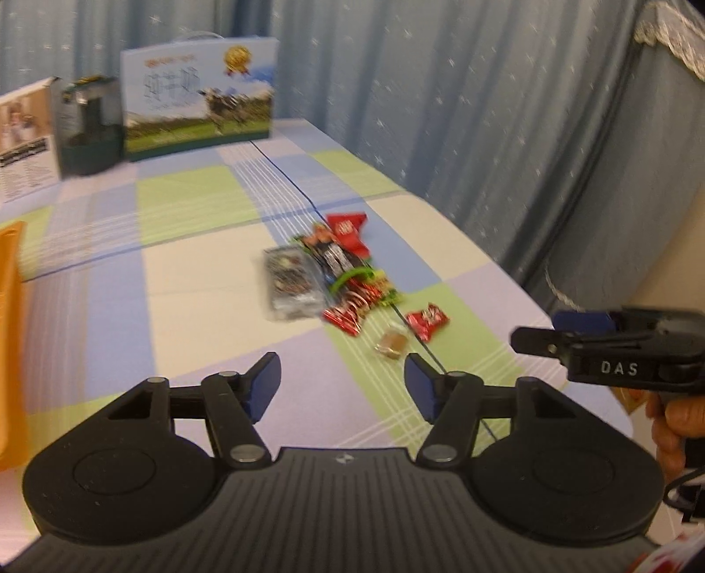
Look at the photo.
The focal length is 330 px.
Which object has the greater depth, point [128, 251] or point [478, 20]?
point [478, 20]

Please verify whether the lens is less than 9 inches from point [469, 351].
nope

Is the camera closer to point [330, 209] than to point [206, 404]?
nope

